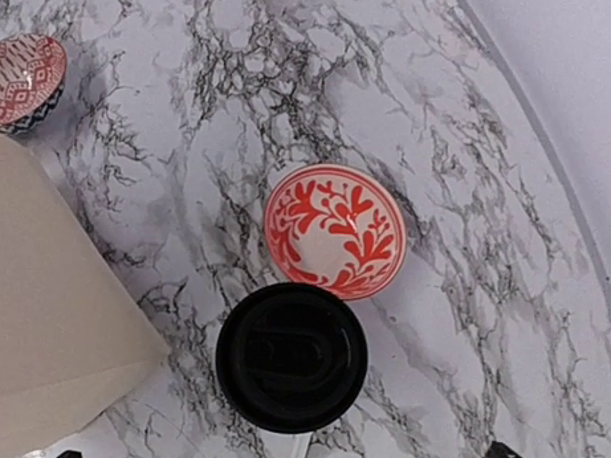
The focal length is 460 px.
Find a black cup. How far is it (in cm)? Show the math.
Pixel: (292, 347)
Endpoints: (291, 283), (291, 433)
Apparent size = 433 - 283 = 150 px
Physical size ≈ 8.6 cm
Distance = focal length × physical size / apparent size = 460 × 8.6 / 150 = 26.4 cm
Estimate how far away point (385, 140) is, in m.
0.460
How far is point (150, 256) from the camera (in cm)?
37.9
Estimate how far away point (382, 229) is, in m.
0.378
